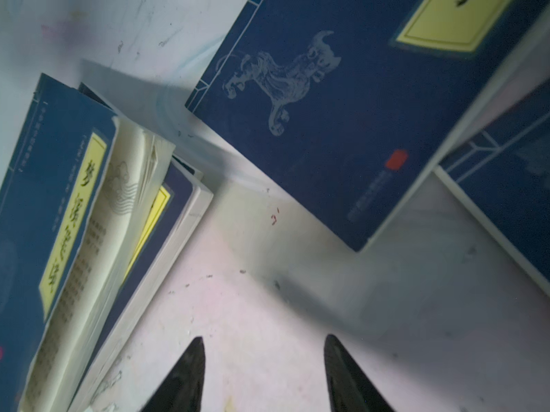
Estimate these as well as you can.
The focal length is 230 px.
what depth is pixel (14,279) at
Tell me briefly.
Looks like 13.5 centimeters.
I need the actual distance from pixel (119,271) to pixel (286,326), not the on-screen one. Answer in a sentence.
I'd say 9.8 centimeters.
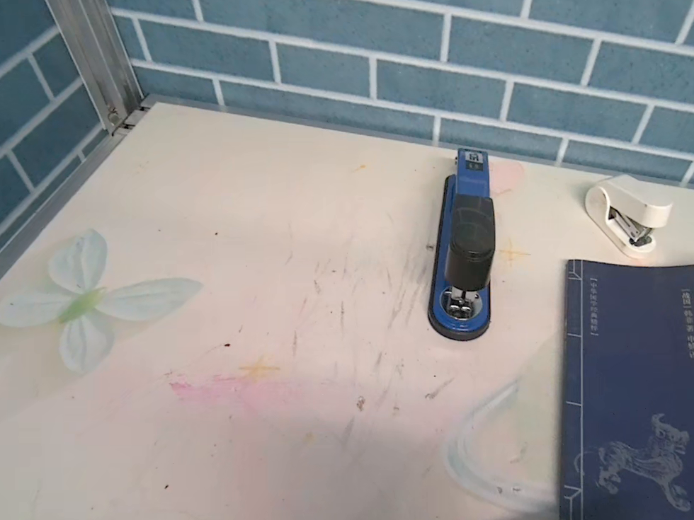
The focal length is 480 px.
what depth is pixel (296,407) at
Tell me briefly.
Looks like 27.3 centimeters.
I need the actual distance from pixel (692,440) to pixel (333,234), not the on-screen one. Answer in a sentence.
I'd say 26.6 centimeters.
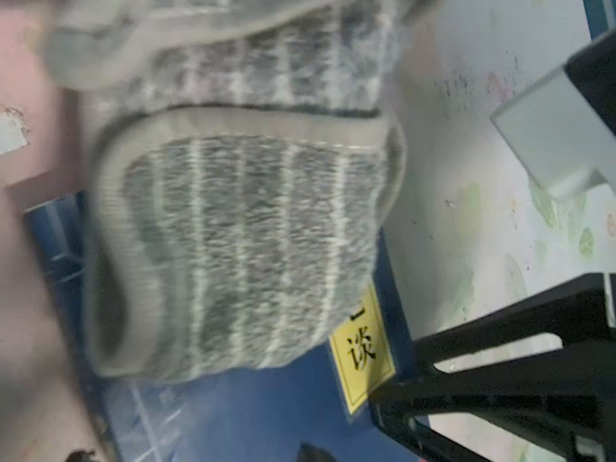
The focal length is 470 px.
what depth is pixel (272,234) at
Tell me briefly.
Looks like 11.9 centimeters.
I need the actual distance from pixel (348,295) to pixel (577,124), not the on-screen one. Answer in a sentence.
I'd say 6.9 centimeters.
